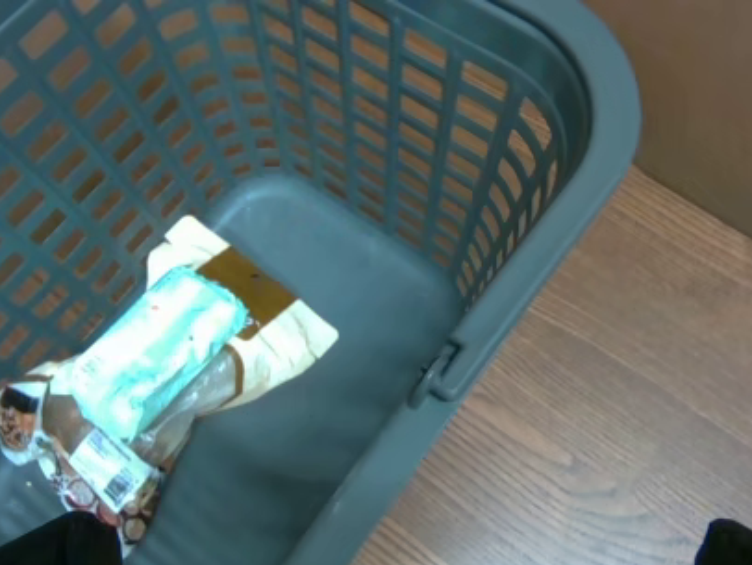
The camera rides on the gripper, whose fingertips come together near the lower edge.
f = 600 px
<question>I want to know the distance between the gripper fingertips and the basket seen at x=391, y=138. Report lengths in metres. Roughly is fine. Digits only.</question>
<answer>0.32</answer>
